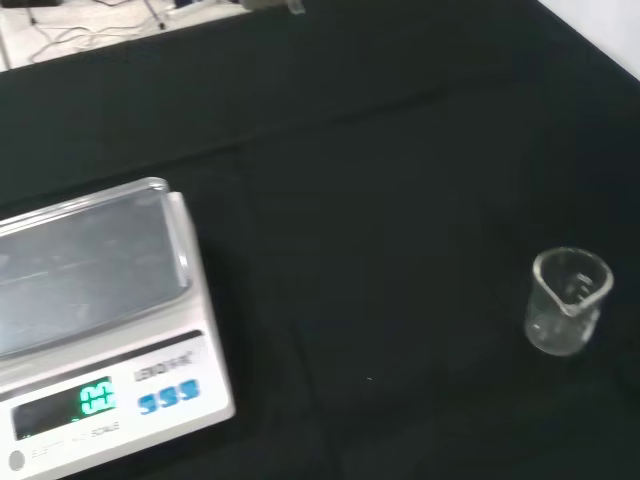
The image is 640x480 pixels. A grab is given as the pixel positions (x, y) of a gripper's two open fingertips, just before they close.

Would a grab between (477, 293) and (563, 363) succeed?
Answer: No

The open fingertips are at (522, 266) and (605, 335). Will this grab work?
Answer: Yes

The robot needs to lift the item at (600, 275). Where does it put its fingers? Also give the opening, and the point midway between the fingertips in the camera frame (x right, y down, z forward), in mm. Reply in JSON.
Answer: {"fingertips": [[515, 281], [619, 311]], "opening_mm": 76, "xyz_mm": [187, 43, 474]}

